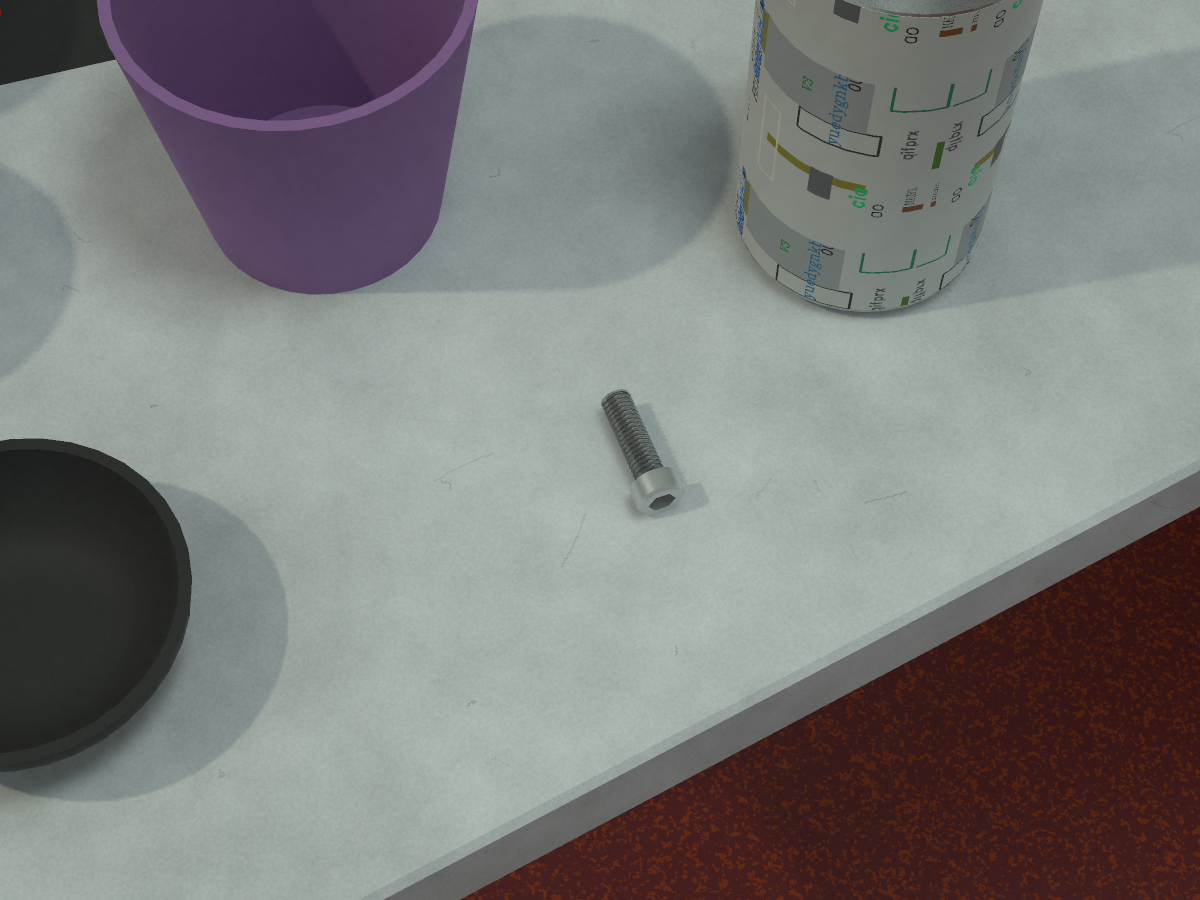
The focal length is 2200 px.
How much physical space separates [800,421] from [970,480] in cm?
4.5

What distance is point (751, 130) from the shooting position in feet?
1.789

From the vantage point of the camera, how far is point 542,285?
579 mm

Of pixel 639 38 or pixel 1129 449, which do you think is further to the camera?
pixel 639 38

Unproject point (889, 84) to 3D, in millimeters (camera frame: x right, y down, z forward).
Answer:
(65, -82, 493)

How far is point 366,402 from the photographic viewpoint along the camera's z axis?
22.05 inches

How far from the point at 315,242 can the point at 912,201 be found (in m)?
0.148

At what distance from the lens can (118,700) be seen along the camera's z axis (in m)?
0.508

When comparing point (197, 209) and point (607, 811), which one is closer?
point (607, 811)

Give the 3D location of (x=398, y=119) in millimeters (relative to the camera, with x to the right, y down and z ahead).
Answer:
(-47, -77, 510)

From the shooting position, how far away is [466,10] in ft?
1.692

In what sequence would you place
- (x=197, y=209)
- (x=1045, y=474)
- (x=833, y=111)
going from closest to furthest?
(x=833, y=111)
(x=1045, y=474)
(x=197, y=209)

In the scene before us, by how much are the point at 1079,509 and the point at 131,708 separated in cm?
23.5

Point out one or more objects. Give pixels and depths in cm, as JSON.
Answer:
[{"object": "bolt", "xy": [641, 456], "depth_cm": 54.2}]

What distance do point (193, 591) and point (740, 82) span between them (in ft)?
0.692

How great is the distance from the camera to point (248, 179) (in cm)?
52.0

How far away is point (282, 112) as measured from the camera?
0.602 m

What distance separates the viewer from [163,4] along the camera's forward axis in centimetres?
54.8
